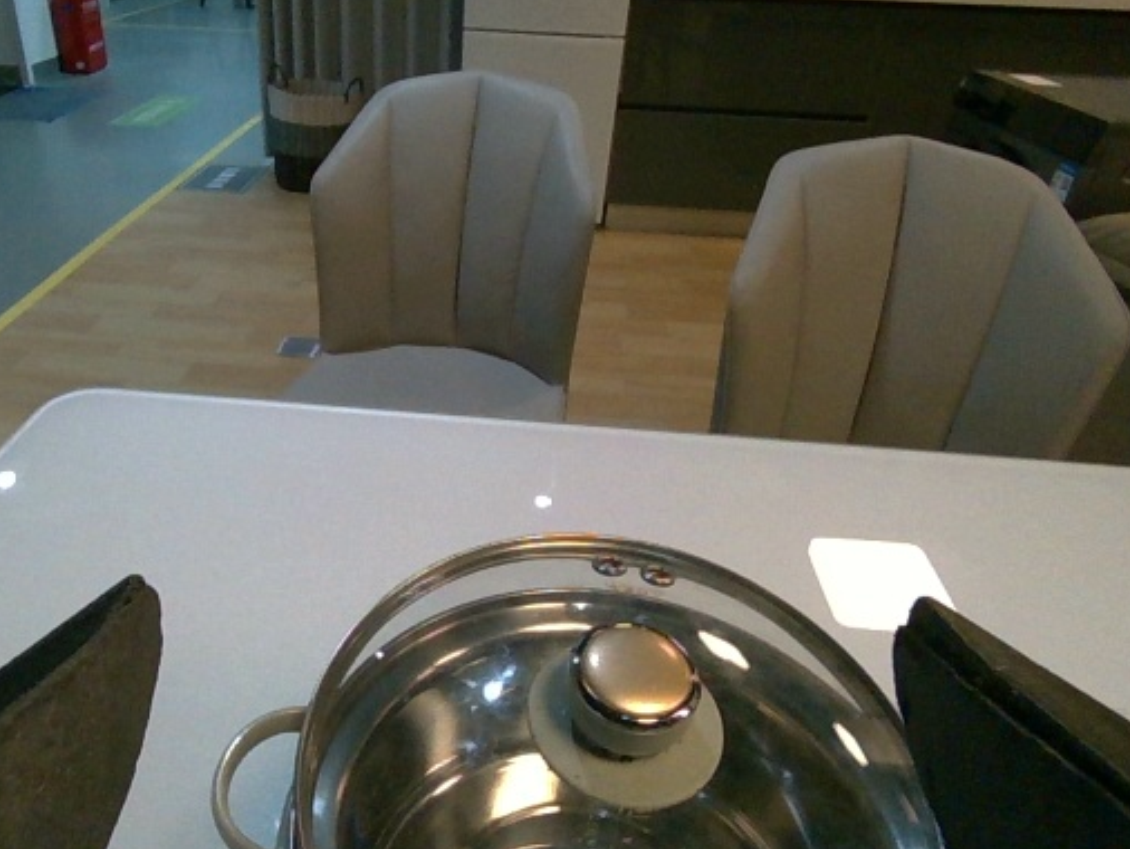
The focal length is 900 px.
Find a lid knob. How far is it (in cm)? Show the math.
Location: (637, 687)
Opposite edges: (636, 624), (636, 756)
Size in the image = 756 - 624 = 132 px
True size ≈ 4.5 cm
Distance from the camera = focal length * true size / size in the image = 900 * 4.5 / 132 = 30.7 cm
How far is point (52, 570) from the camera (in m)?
0.651
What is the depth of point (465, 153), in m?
1.490
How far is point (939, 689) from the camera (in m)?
0.091
